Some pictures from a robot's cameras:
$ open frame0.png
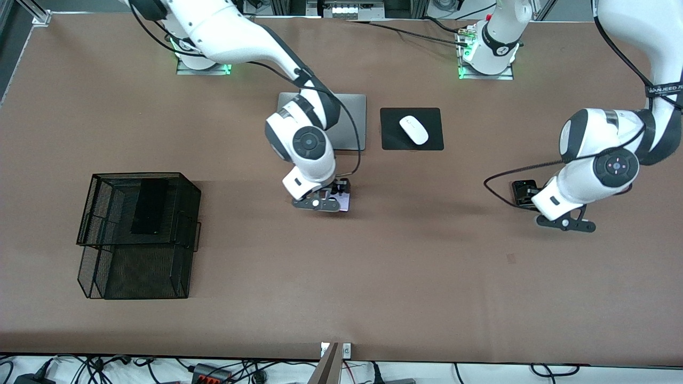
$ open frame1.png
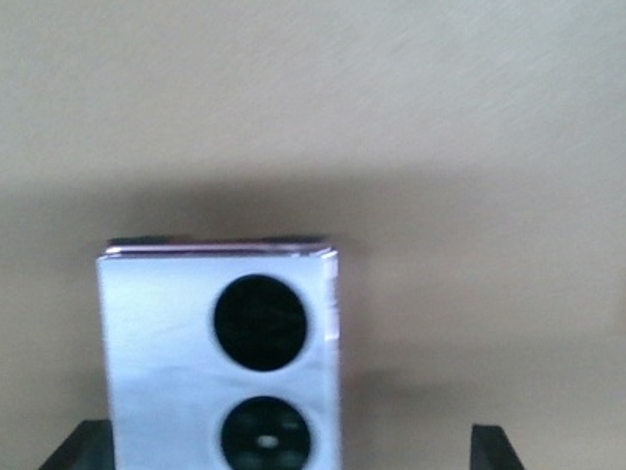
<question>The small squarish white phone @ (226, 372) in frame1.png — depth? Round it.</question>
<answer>approximately 0.17 m</answer>
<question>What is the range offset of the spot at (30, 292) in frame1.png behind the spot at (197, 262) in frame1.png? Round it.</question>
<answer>approximately 0.05 m</answer>
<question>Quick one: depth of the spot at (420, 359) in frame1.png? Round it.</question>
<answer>approximately 0.21 m</answer>
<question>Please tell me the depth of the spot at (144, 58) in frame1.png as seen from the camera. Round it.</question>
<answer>approximately 0.20 m</answer>
